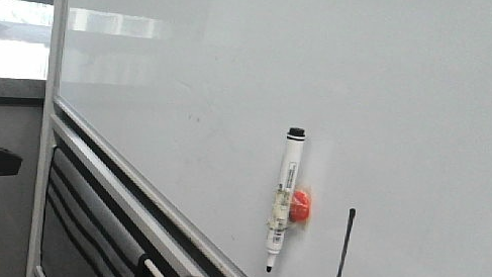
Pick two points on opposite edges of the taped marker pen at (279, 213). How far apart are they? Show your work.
Actual size ≈ 13.9 cm
Edges: (267, 271), (297, 129)
Size in the image = √((297 - 267)² + (271 - 129)²) = 145 px
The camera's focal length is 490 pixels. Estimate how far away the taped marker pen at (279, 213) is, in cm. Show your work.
Distance = focal length × actual size / size in the image = 490 × 13.9 / 145 = 47.0 cm
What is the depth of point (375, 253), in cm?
38.3
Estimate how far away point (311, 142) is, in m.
0.43
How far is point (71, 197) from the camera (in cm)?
92.7
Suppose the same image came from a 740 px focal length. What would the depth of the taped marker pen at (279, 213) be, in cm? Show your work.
Distance = focal length × actual size / size in the image = 740 × 13.9 / 145 = 70.9 cm
